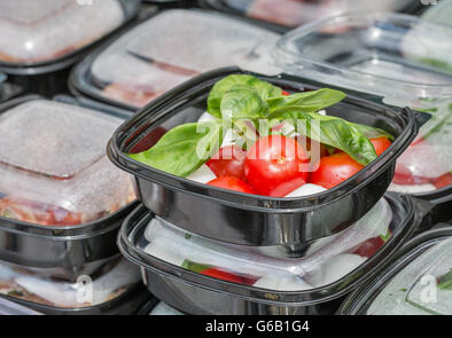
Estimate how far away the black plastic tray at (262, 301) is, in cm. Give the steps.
Edges: (117, 240), (419, 225)
Real span: about 14.8 cm
Apparent span = sqrt((419 - 117)^2 + (240 - 225)^2) = 302 px
Focal length: about 1740 px
Depth = focal length * real span / apparent span = 1740 * 14.8 / 302 = 85.3 cm
